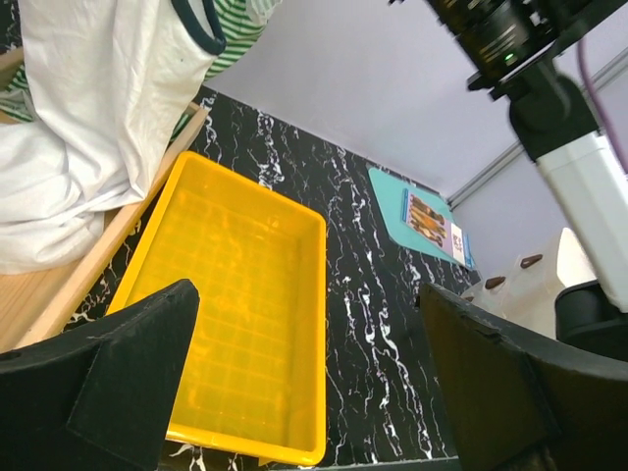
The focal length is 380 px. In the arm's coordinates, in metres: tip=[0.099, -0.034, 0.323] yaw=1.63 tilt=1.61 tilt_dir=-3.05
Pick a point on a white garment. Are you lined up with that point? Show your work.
White garment: at (116, 68)
Where the gripper would land if it went straight down: (126, 460)
Offset right in the picture ≈ -0.147 m
Offset up in the picture ≈ 0.282 m
Picture right, in the arm's axes = (cos(yaw), sin(yaw)) = (cos(1.63), sin(1.63)) = (-0.059, 0.998)
Picture up, in the arm's axes = (-sin(yaw), cos(yaw)) = (-0.998, -0.059)
Move = offset right * picture right + offset up * picture up = -0.147 * (-0.059, 0.998) + 0.282 * (-0.998, -0.059) = (-0.273, -0.163) m
Target = tip + move = (0.099, -0.034) + (-0.273, -0.163) = (-0.174, -0.197) m
Length of the move = sqrt((-0.273)^2 + (-0.163)^2) = 0.318 m
Lined up (within 0.02 m)? 0.318 >= 0.02, so no
